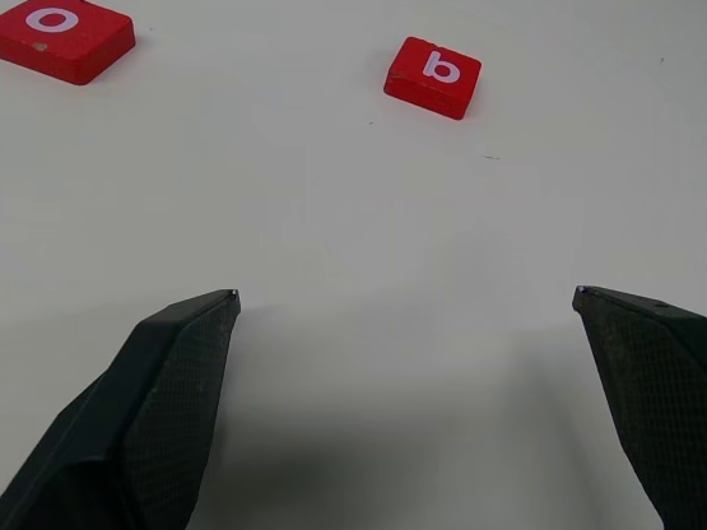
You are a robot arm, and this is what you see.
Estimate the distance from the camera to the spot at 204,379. 0.083m
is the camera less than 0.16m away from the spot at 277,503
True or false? true
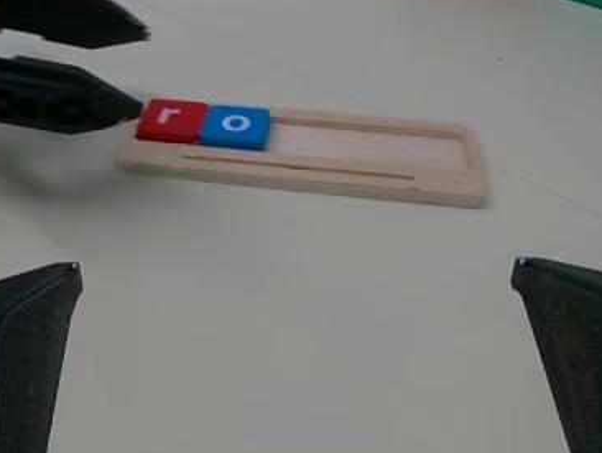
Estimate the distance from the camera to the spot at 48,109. 0.251m
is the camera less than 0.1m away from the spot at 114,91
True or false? false
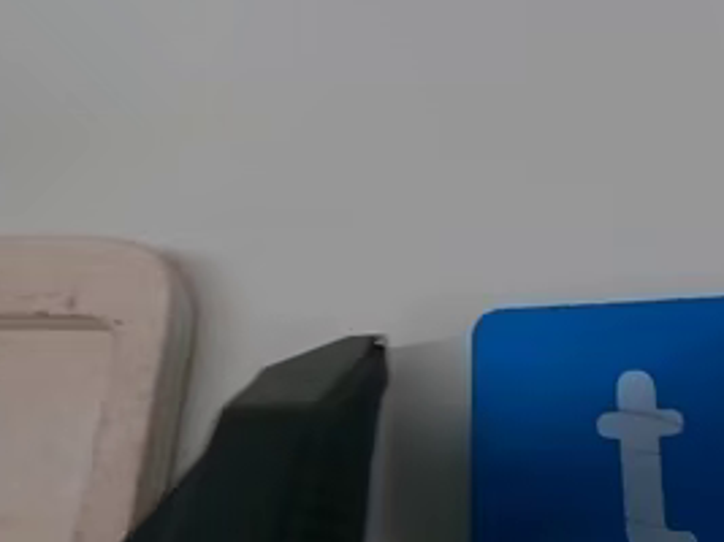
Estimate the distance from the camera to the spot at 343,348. 0.103m
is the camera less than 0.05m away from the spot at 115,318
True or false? false
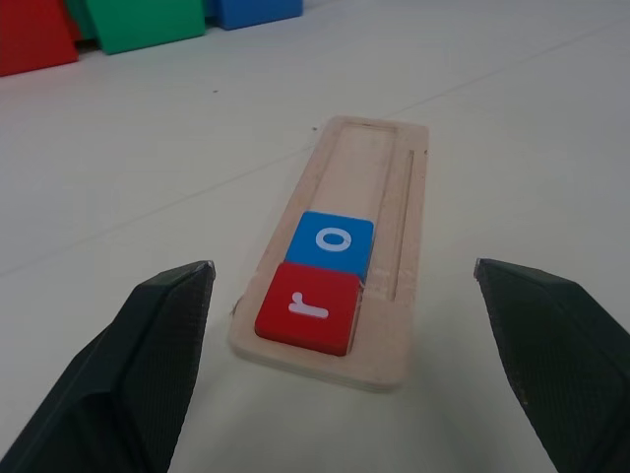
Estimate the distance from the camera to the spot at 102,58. 0.349m
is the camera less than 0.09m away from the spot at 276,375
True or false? false
